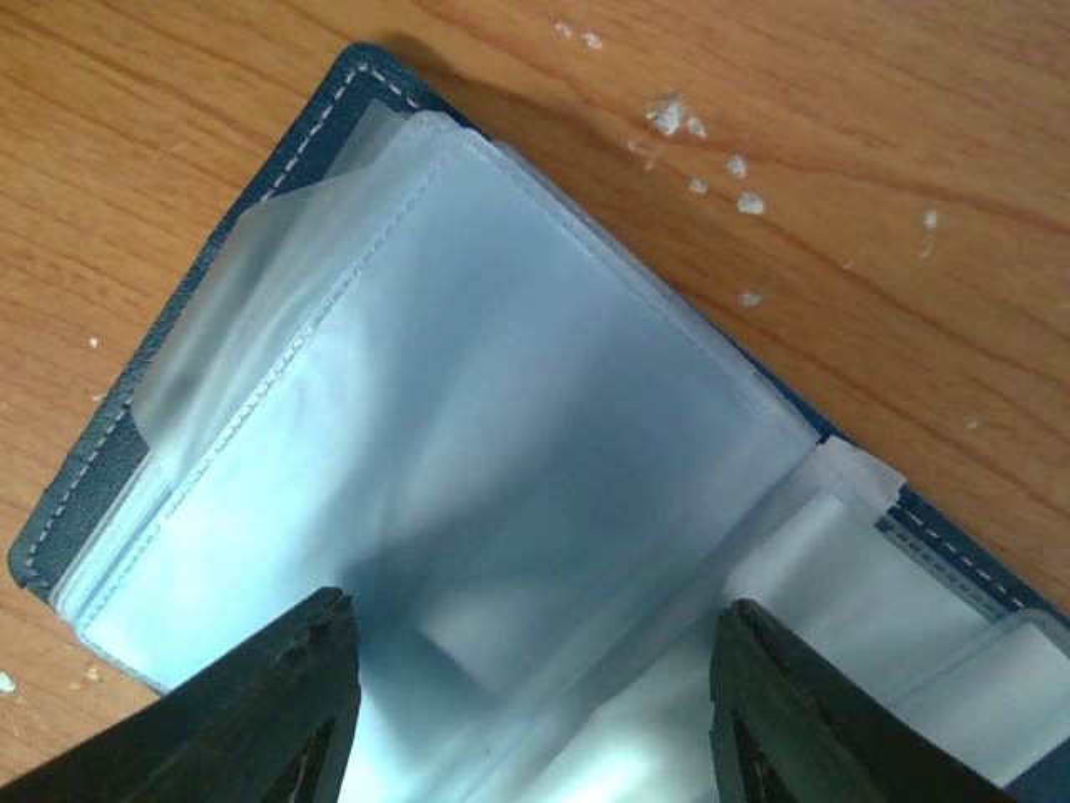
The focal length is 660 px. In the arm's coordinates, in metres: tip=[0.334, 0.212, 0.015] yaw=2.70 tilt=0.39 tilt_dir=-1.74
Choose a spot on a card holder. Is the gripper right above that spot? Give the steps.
Card holder: at (502, 402)
Where the gripper would land: (545, 616)
Gap right in the image ≈ -0.006 m
Gap up in the image ≈ 0.032 m
Image right, in the arm's axes = (cos(yaw), sin(yaw)) = (cos(2.70), sin(2.70)) = (-0.904, 0.427)
Image up, in the arm's axes = (-sin(yaw), cos(yaw)) = (-0.427, -0.904)
Move = gap right · image right + gap up · image up = -0.006 · (-0.904, 0.427) + 0.032 · (-0.427, -0.904) = (-0.008, -0.031) m
Target = tip + move = (0.334, 0.212) + (-0.008, -0.031) = (0.326, 0.181) m
Distance to move = √((-0.008)² + (-0.031)²) = 0.032 m
Lined up (within 0.02 m)? 0.032 ≥ 0.02, so no
